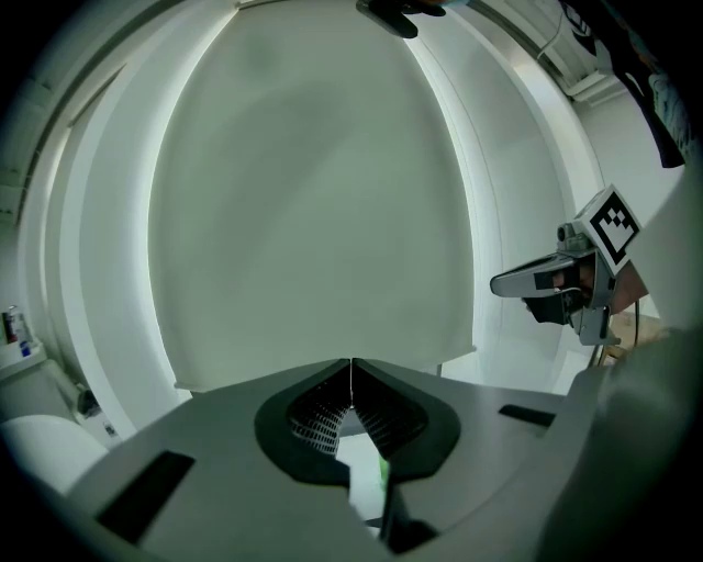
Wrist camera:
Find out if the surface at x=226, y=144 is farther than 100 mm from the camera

Yes

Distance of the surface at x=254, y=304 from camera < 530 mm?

Yes

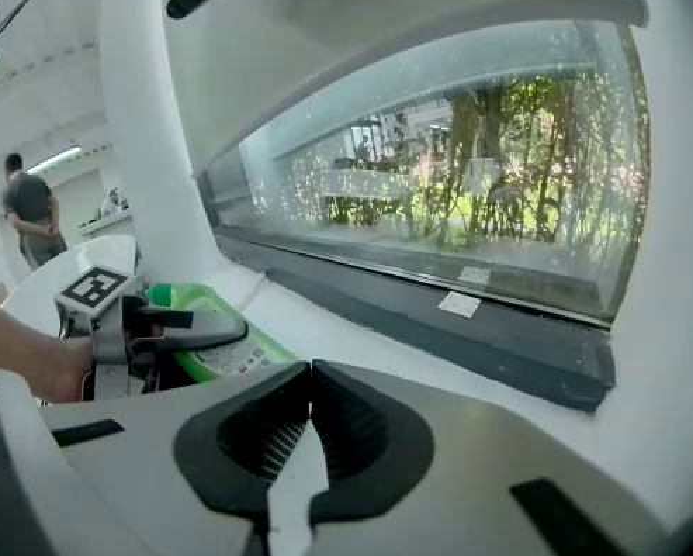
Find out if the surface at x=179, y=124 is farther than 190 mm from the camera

Yes

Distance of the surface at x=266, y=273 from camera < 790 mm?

Yes

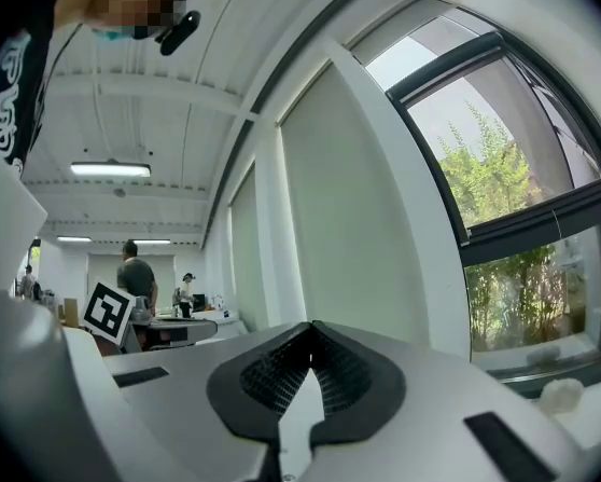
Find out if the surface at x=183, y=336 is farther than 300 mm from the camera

No

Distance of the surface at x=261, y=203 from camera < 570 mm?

No

